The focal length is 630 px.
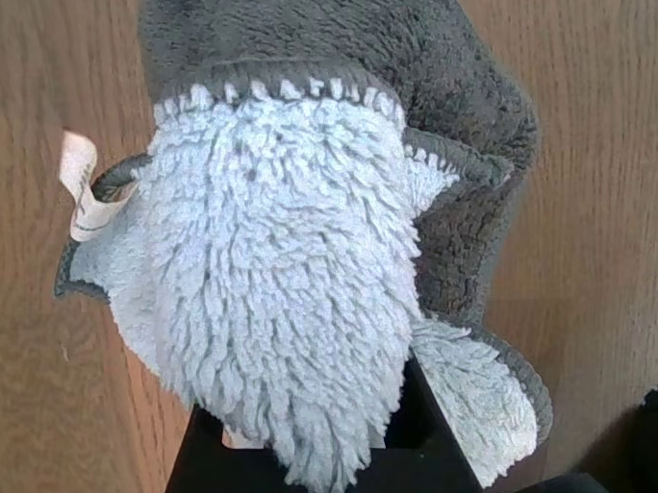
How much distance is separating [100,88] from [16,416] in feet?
0.946

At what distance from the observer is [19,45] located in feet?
1.330

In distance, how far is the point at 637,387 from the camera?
0.558m

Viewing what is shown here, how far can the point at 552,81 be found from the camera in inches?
18.14

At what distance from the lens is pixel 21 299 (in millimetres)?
466

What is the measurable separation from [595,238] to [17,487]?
531 millimetres

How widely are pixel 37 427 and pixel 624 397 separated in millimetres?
502

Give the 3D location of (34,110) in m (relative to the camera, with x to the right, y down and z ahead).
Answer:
(-0.205, -0.095, 0.421)

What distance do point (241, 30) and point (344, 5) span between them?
20 millimetres

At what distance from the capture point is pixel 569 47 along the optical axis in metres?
0.455

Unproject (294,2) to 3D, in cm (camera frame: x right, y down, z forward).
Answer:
(-0.7, -4.5, 12.0)

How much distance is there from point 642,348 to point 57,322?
1.554 ft

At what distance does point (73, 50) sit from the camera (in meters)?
0.412

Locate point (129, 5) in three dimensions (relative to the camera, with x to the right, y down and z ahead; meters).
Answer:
(-0.131, -0.157, 0.407)

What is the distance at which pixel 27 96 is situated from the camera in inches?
16.41

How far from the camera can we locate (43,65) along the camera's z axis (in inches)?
16.23

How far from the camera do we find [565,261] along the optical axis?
51.1 cm

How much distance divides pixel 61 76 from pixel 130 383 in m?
0.248
